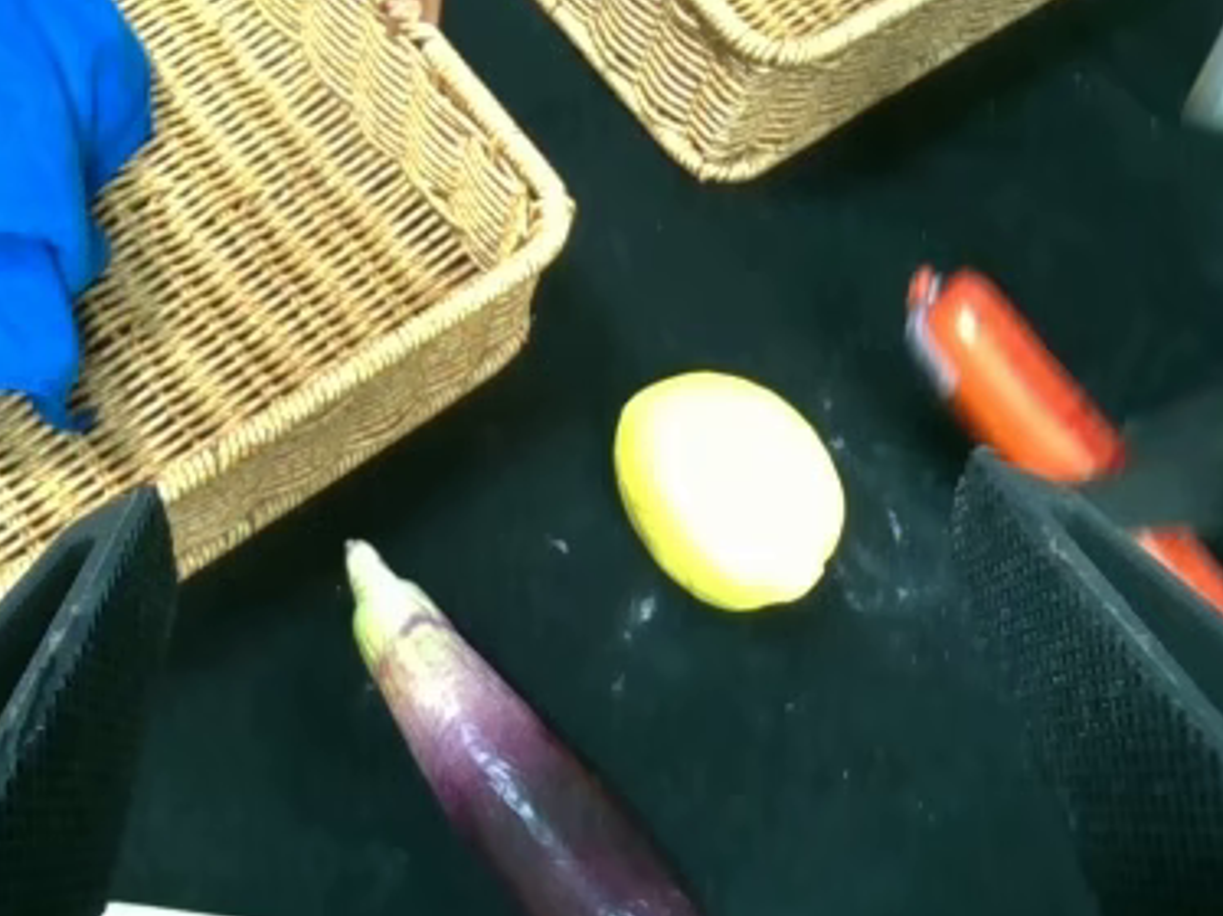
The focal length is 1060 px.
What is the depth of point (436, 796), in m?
0.327
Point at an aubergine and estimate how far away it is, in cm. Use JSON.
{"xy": [531, 806], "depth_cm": 29.6}
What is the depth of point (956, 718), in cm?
36.0
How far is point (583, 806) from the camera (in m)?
0.298
